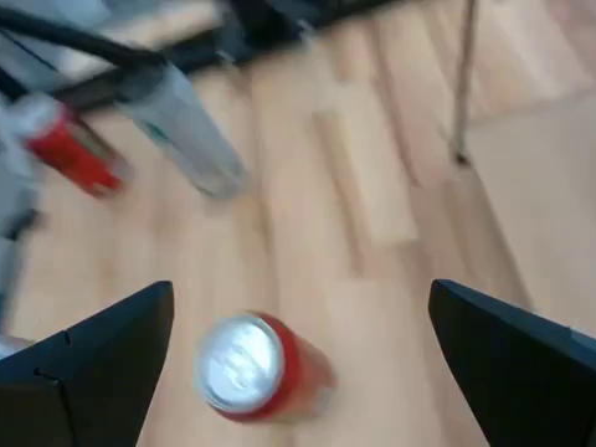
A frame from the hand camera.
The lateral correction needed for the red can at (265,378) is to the left.
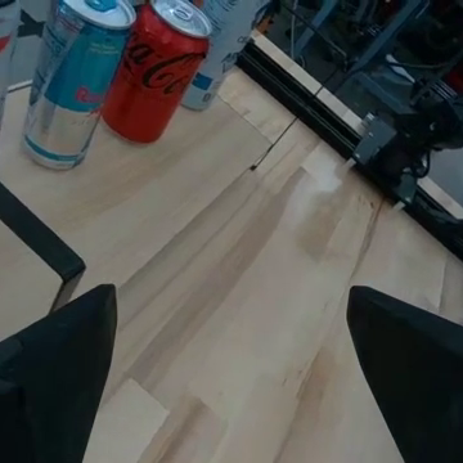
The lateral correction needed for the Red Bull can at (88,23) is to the left.
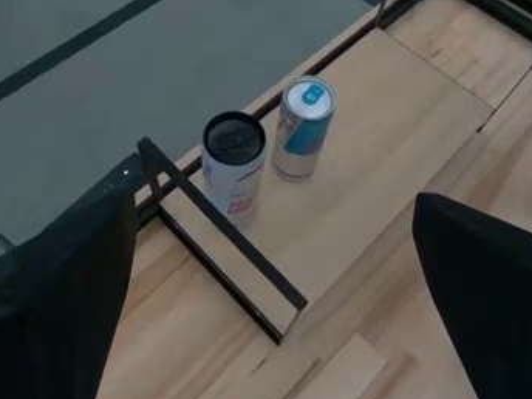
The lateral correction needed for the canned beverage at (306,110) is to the right.
